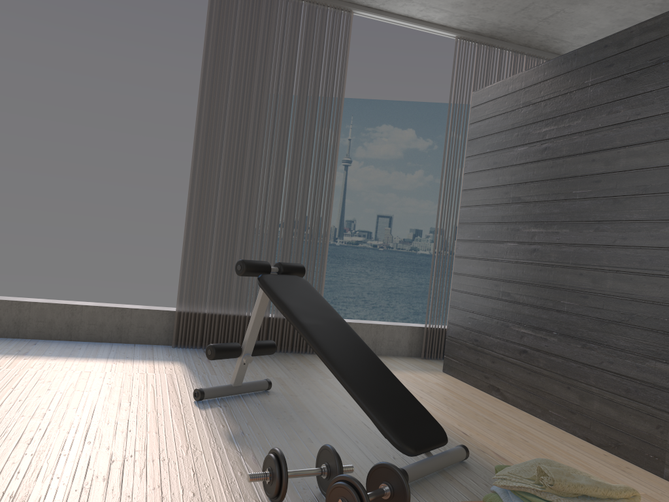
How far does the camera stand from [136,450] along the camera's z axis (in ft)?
7.29

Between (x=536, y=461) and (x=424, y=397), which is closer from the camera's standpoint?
(x=536, y=461)

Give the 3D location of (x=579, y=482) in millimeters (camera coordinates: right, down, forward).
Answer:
(769, 724, 1817)

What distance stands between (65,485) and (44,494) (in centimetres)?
8

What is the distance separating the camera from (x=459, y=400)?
11.7 feet

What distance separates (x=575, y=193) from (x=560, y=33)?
208cm

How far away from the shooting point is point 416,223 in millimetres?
33472

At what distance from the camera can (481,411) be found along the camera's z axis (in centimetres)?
336

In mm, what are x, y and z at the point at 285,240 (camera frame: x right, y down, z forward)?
(-384, -84, 4514)

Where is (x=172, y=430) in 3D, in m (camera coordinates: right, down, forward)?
(-0.70, 0.77, 2.49)

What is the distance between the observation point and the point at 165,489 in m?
1.91

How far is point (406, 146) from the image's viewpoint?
33.7 metres

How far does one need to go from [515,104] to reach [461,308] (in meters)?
1.48

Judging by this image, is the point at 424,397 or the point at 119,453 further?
the point at 424,397

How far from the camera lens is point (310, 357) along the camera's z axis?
445cm

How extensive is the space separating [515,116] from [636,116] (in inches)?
41.1

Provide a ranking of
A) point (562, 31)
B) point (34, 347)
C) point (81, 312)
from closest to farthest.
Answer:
point (34, 347), point (81, 312), point (562, 31)

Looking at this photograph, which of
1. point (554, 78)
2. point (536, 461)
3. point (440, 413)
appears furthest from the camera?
point (554, 78)

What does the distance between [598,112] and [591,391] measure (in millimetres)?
1481

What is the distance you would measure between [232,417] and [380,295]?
31.3 m

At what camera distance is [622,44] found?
9.89 ft

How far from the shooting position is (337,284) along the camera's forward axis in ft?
113

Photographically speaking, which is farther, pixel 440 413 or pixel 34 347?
pixel 34 347
